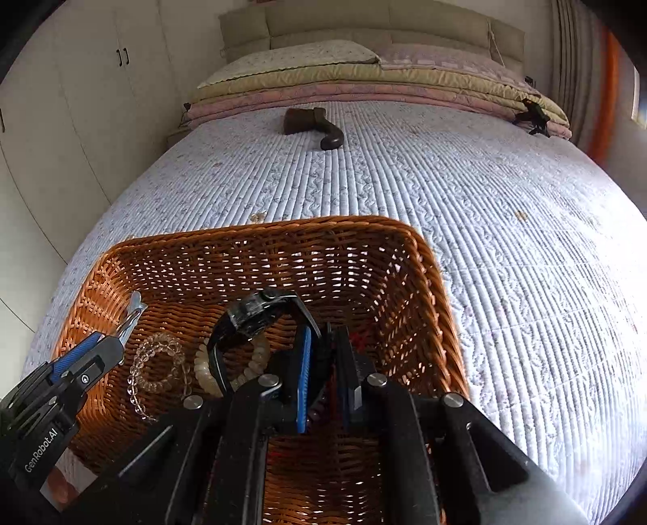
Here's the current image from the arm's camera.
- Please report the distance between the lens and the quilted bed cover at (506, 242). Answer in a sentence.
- In camera coordinates, the quilted bed cover at (506, 242) has a depth of 8.8 in.
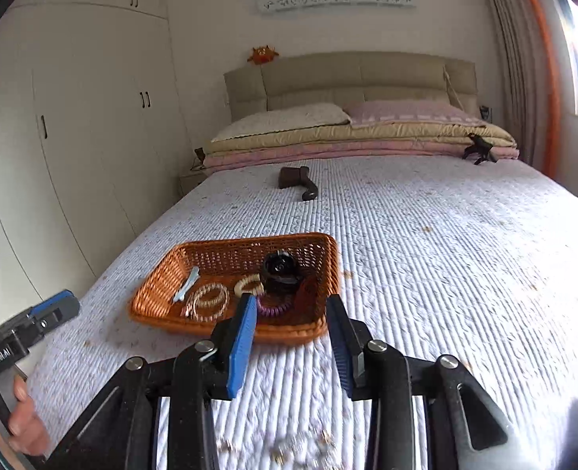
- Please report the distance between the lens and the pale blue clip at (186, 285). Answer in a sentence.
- In camera coordinates, the pale blue clip at (186, 285) has a depth of 15.0 in.
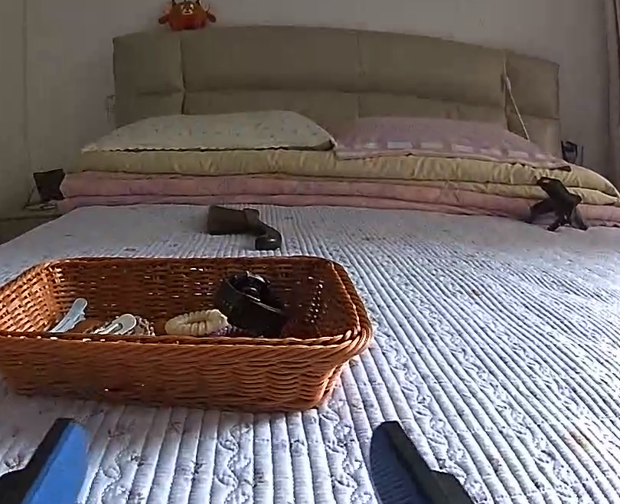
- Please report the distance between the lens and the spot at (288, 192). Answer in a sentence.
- In camera coordinates, the spot at (288, 192) has a depth of 48.3 in.
